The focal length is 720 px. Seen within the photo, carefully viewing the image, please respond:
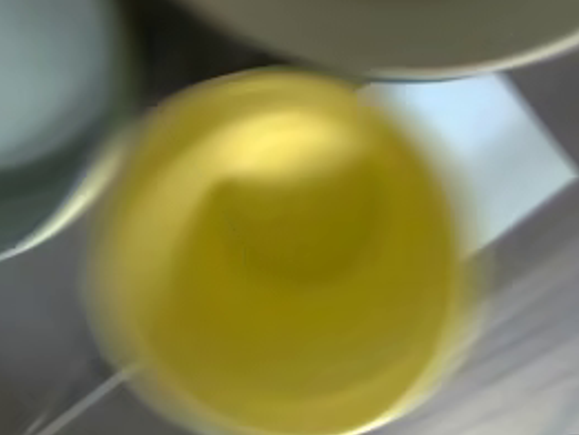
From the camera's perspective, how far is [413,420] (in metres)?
0.27

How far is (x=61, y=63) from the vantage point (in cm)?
24.3

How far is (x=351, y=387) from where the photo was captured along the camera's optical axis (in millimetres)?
161

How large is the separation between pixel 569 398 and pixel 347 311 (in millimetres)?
120

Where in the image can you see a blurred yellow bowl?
[280, 256]

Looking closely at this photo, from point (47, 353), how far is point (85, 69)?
0.11 meters

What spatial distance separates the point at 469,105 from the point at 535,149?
2.9 cm

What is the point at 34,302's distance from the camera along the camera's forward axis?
0.911 ft

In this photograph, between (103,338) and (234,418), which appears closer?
(234,418)

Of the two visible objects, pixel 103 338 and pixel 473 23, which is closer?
pixel 473 23

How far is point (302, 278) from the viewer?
220mm

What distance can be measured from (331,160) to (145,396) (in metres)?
0.13

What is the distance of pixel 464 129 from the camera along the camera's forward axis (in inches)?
10.03

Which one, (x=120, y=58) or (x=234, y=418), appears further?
(x=120, y=58)

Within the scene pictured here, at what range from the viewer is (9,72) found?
24.6cm

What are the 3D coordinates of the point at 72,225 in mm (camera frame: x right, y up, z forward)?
(-82, -3, 272)

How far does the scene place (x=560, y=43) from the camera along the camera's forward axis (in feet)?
0.52

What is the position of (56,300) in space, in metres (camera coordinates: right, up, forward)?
(-0.089, -0.032, 0.277)
